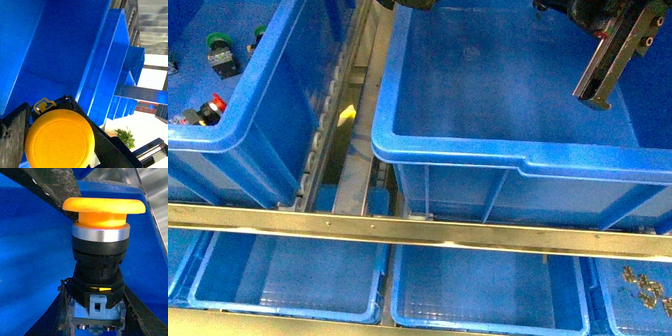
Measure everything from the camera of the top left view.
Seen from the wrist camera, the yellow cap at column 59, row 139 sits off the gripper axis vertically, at 0.015 meters down.
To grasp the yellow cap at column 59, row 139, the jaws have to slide left.
